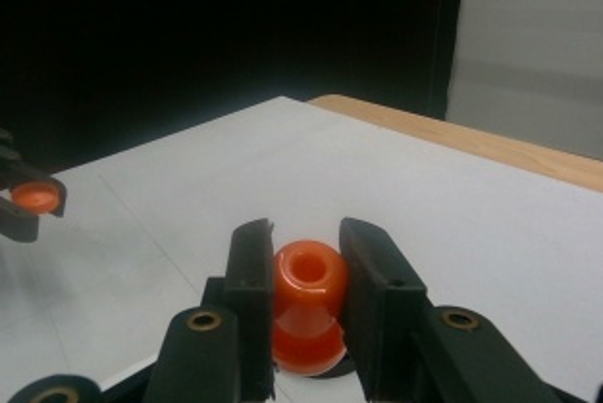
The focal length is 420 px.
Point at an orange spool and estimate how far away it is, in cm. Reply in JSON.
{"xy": [311, 267], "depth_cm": 9.6}
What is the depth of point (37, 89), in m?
0.544
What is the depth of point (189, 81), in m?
0.703
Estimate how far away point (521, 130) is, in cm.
156.3
